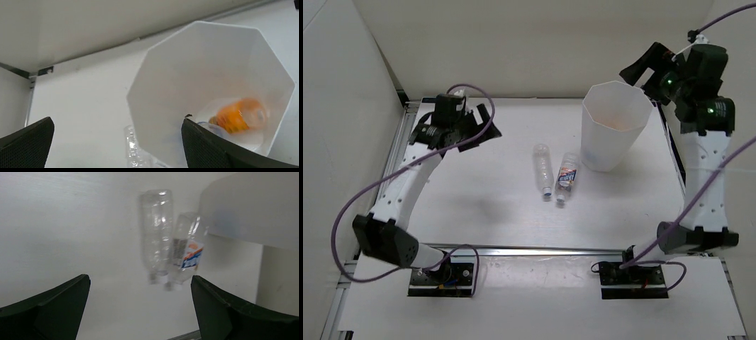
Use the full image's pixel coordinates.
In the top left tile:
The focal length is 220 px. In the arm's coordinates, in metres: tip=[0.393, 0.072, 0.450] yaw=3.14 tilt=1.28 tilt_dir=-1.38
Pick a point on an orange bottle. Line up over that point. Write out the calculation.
Orange bottle: pixel (238, 116)
Spot straight below the gripper: (225, 158)
Gap right in the image ≈ 0.049 m
Gap up in the image ≈ 0.079 m
Image right, in the arm's axes = (cos(yaw), sin(yaw)) = (cos(3.14), sin(3.14)) = (-1.000, 0.002)
Image up, in the arm's axes = (-sin(yaw), cos(yaw)) = (-0.002, -1.000)
Move = gap right * image right + gap up * image up = 0.049 * (-1.000, 0.002) + 0.079 * (-0.002, -1.000) = (-0.049, -0.079) m
New position = tip + move = (0.393, 0.072) + (-0.049, -0.079) = (0.344, -0.007) m
Length of the move = sqrt((-0.049)^2 + (-0.079)^2) = 0.093 m
Lined up before the move (within 0.02 m)? 0.093 >= 0.02, so no
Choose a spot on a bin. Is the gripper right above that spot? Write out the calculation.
Bin: pixel (197, 67)
Spot straight below the gripper: (225, 158)
Gap right in the image ≈ 0.003 m
Gap up in the image ≈ 0.152 m
Image right, in the arm's axes = (cos(yaw), sin(yaw)) = (cos(3.14), sin(3.14)) = (-1.000, 0.002)
Image up, in the arm's axes = (-sin(yaw), cos(yaw)) = (-0.002, -1.000)
Move = gap right * image right + gap up * image up = 0.003 * (-1.000, 0.002) + 0.152 * (-0.002, -1.000) = (-0.003, -0.152) m
New position = tip + move = (0.393, 0.072) + (-0.003, -0.152) = (0.390, -0.080) m
Length of the move = sqrt((-0.003)^2 + (-0.152)^2) = 0.152 m
Lined up (within 0.02 m)? 0.152 >= 0.02, so no
